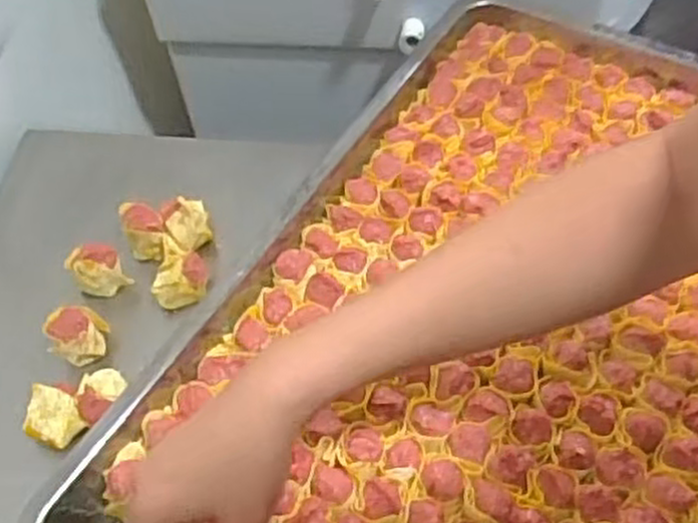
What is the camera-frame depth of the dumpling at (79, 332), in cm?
56.6
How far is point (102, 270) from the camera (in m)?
0.576
